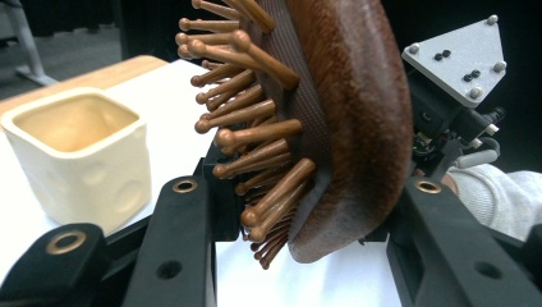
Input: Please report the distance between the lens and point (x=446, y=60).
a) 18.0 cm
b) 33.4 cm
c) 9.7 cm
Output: a) 18.0 cm
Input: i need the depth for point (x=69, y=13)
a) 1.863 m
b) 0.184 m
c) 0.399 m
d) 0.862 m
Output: a) 1.863 m
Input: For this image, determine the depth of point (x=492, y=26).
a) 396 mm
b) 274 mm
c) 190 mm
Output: c) 190 mm
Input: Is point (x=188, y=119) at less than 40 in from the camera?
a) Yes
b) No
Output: a) Yes
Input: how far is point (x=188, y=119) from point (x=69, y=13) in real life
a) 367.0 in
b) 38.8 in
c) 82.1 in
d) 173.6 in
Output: c) 82.1 in
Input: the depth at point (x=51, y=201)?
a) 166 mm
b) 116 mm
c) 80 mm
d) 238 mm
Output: d) 238 mm
